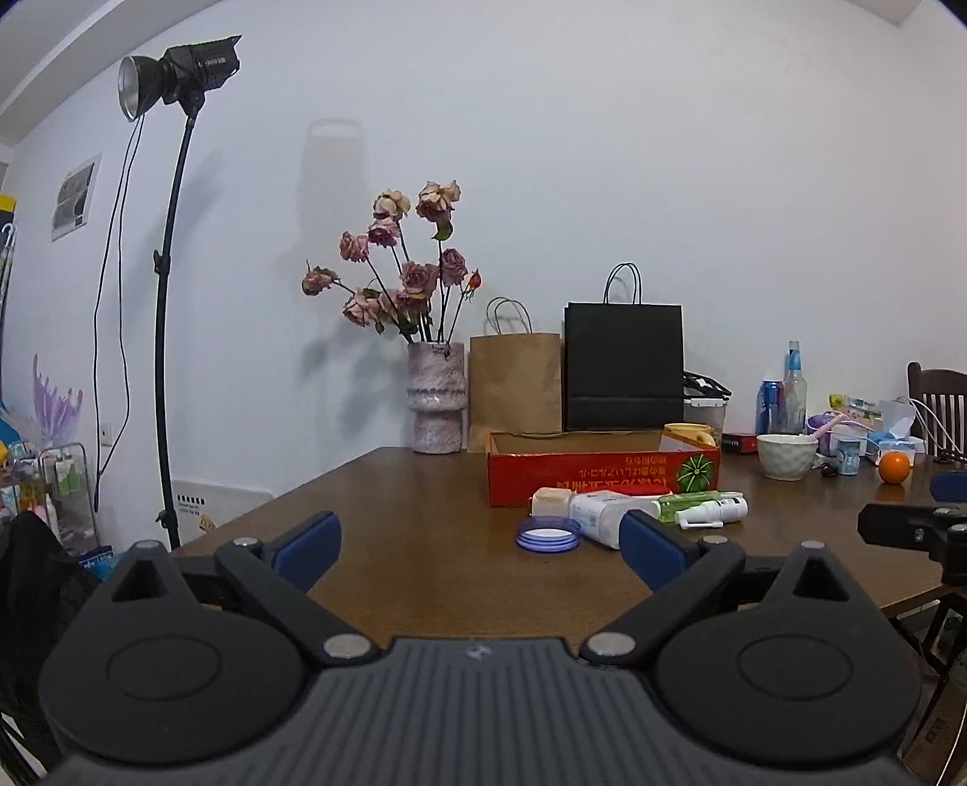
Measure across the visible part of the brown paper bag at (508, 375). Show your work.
Real size ≈ 20.6 cm
Opposite edges: (468, 375), (560, 376)
Size in the image = √((560 − 468)² + (376 − 375)²) = 92 px
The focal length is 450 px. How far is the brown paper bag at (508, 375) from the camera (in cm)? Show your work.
Distance from the camera = focal length × real size / size in the image = 450 × 20.6 / 92 = 100.8 cm
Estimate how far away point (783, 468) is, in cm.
62.4
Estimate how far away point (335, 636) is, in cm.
6.2
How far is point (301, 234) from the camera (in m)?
1.08
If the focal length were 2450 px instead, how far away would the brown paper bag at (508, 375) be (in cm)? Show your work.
Distance from the camera = focal length × real size / size in the image = 2450 × 20.6 / 92 = 548.6 cm
